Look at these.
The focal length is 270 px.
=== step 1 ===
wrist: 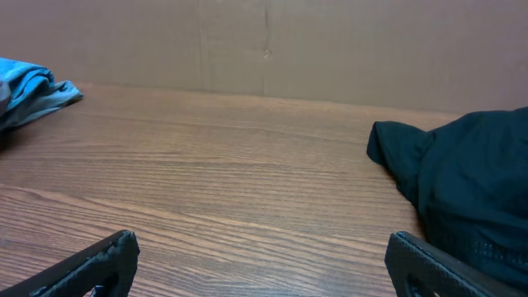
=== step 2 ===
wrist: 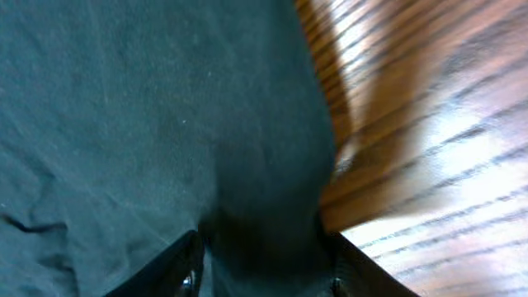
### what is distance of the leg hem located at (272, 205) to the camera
92 mm

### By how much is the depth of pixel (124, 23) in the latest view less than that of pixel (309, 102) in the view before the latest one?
532 mm

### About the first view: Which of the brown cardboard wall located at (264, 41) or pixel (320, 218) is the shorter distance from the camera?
pixel (320, 218)

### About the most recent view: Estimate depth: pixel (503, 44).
61 mm

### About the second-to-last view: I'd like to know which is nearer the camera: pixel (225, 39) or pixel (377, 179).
pixel (377, 179)

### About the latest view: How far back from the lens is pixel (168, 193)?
101 mm

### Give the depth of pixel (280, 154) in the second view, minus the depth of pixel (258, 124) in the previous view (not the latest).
-435 mm

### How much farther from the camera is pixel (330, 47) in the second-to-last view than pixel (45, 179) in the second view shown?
440 mm

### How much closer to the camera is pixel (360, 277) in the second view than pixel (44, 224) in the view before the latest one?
250 mm

